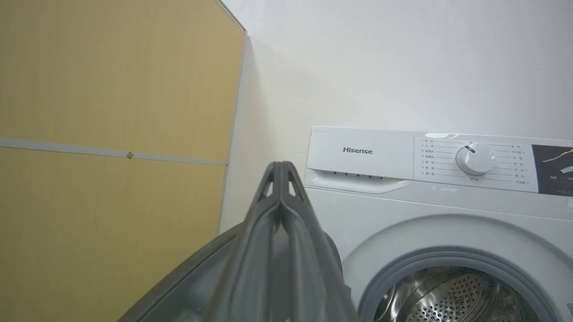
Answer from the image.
### what is distance of the yellow panel wall seen at (112, 134) to the camera
55 centimetres

### For the point at (198, 120) and the washing machine seen at (402, 197), which is farther from the camera?
The point at (198, 120)

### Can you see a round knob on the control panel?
Yes, you can.

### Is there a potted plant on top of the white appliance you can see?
No, there isn't.

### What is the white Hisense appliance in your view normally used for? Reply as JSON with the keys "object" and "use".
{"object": "washing machine", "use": "washing clothes"}

